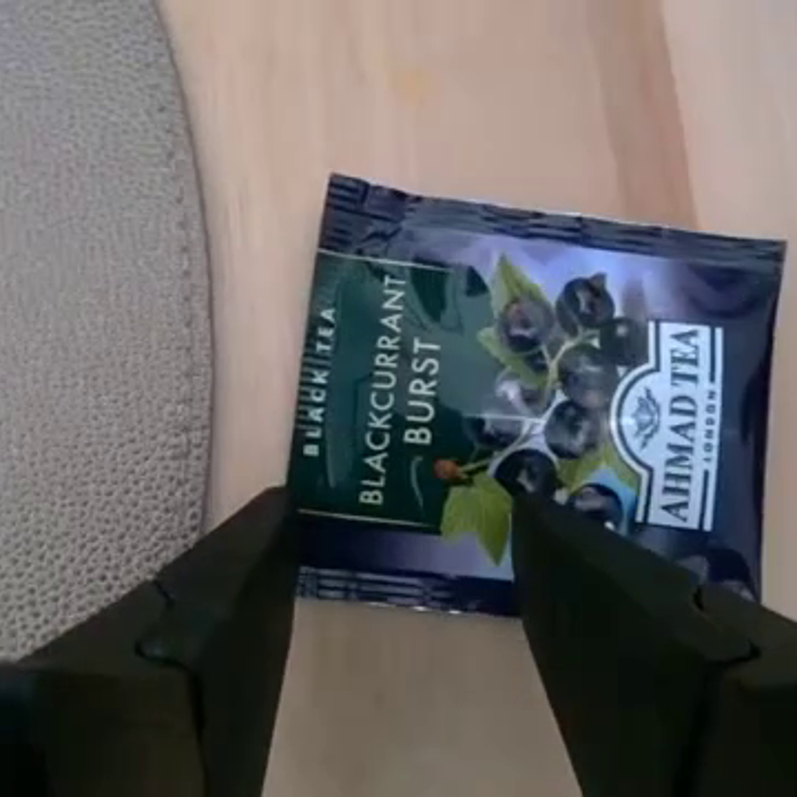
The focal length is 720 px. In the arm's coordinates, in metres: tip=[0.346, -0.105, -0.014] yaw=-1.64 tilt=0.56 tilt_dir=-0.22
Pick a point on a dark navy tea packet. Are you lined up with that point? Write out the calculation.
Dark navy tea packet: at (534, 399)
Spot straight below the gripper: (406, 530)
Gap right in the image ~ 0.018 m
Gap up in the image ~ 0.018 m
Image right, in the arm's axes = (cos(yaw), sin(yaw)) = (cos(-1.64), sin(-1.64)) = (-0.069, -0.998)
Image up, in the arm's axes = (-sin(yaw), cos(yaw)) = (0.998, -0.069)
Move = gap right * image right + gap up * image up = 0.018 * (-0.069, -0.998) + 0.018 * (0.998, -0.069) = (0.017, -0.019) m
Target = tip + move = (0.346, -0.105) + (0.017, -0.019) = (0.363, -0.124) m
Distance to move = sqrt(0.017**2 + (-0.019)**2) = 0.025 m
Lined up (within 0.02 m)? 0.025 >= 0.02, so no
